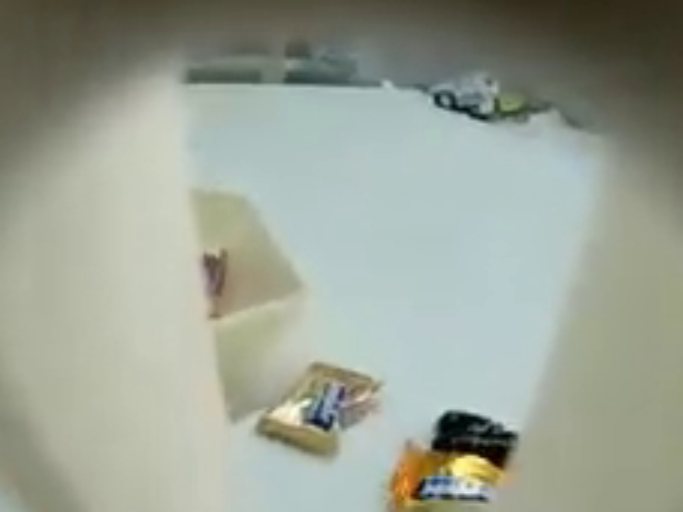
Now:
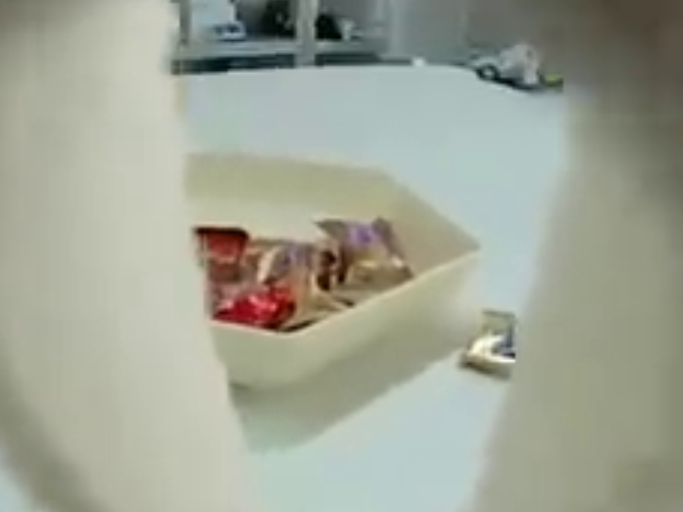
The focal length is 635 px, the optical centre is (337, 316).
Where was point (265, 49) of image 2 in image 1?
[235, 64]
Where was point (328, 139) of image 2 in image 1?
[237, 158]
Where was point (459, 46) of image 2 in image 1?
[432, 73]
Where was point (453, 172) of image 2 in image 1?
[361, 199]
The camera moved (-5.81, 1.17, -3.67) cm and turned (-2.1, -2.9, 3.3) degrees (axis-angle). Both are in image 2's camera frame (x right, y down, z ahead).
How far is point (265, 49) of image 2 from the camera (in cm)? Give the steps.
In image 1: (235, 64)
Lens distortion: too large to triangulate
Depth ≈ 223.9 cm
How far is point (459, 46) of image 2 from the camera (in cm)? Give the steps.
In image 1: (432, 73)
Lens distortion: too large to triangulate
Depth ≈ 262.1 cm
